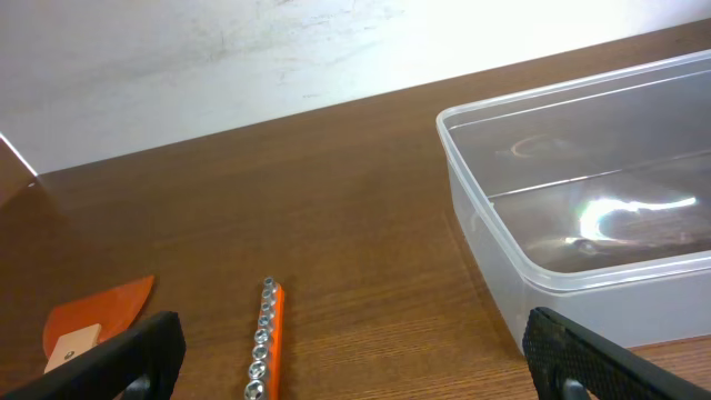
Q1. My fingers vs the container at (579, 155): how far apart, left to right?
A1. Right 7.9 inches.

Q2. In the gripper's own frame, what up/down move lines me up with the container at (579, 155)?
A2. Down 1.3 inches.

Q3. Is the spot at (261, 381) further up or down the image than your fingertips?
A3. Down.

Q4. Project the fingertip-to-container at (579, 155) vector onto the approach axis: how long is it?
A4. 9.5 inches.

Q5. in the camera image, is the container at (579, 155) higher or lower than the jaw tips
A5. Higher.

